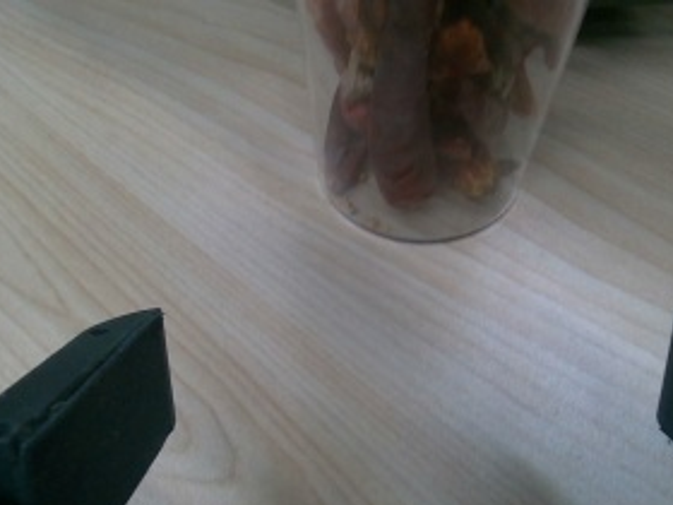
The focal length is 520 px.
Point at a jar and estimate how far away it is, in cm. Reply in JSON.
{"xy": [433, 70], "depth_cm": 10.8}
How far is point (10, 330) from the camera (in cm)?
13.9
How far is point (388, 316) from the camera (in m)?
0.140
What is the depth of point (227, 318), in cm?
14.0
